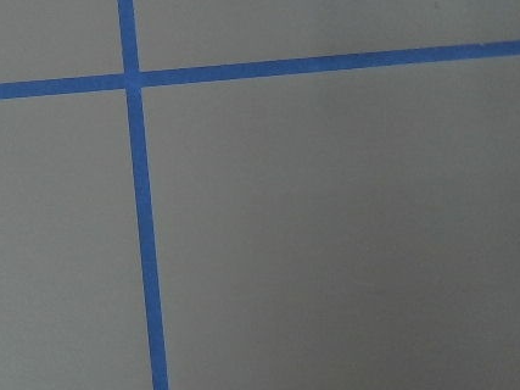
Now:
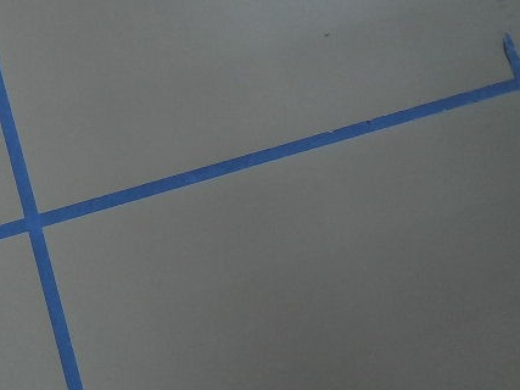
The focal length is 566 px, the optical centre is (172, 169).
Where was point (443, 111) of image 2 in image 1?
out of view
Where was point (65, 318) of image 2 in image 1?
[150, 188]
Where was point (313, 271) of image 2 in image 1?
[423, 193]
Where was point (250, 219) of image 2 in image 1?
[368, 124]
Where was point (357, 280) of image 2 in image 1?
[467, 213]
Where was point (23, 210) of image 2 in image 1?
[124, 65]
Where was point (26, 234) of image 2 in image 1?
[122, 91]
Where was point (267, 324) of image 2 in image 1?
[360, 238]
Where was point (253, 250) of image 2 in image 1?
[364, 158]
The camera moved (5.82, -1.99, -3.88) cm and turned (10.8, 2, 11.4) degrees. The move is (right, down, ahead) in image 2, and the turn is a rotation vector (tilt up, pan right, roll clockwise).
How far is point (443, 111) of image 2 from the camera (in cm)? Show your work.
Match in image 1: out of view, so can't triangulate
Estimated depth ≈ 44.8 cm
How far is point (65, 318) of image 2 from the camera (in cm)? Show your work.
Match in image 1: (150, 188)
Lens distortion: small
With the camera's turn undone = (150, 188) rotated by (-10.8, -2, -11.4) degrees = (145, 302)
Disparity in x = 145 − 65 = 80 px
Pixels from centre = 145 − 172 = -27 px
Depth = (focal length × move right − pixels from centre × move ahead) ÷ disparity = (566 × 5.82 − (-27) × (-3.88)) ÷ 80 = (3294.12 − 104.76) ÷ 80 = 3189.36 ÷ 80 = 39.9 cm
